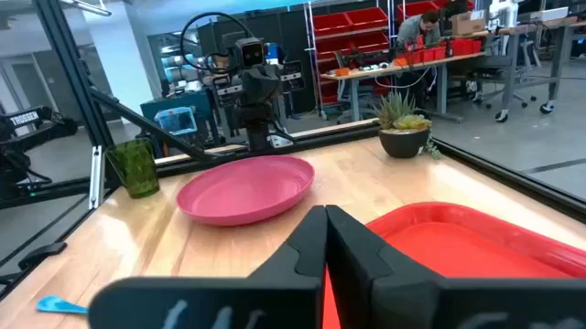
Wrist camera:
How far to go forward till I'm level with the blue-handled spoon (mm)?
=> 171 mm
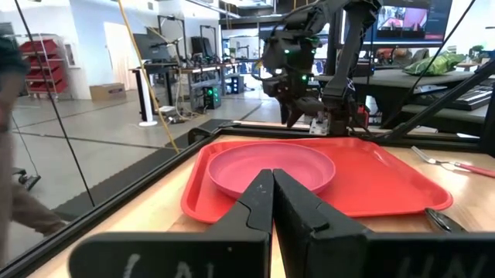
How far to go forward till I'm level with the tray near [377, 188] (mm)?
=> 310 mm
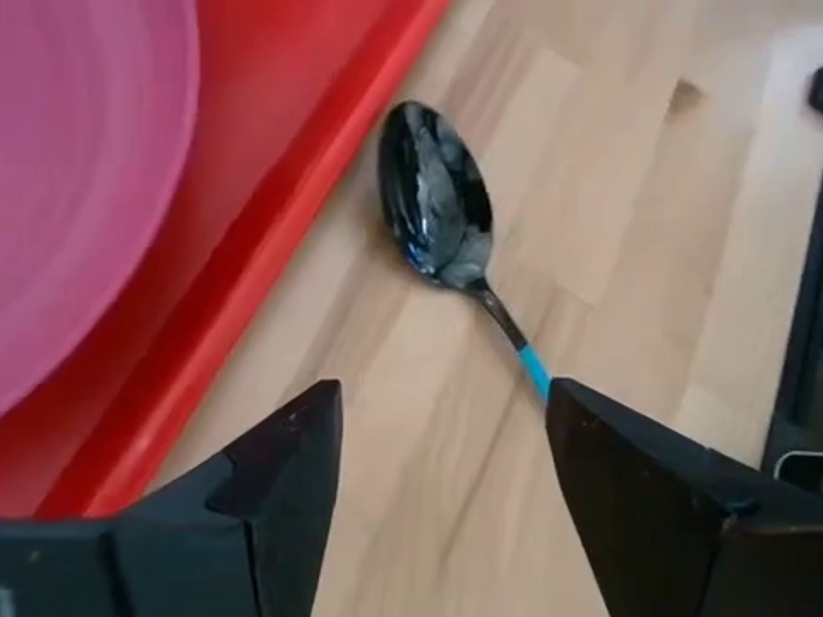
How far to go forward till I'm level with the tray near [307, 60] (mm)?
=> 121 mm
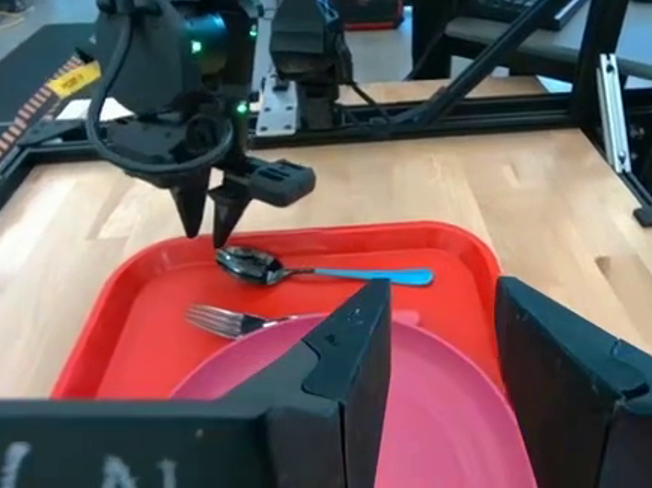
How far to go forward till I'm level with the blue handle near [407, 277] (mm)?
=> 315 mm
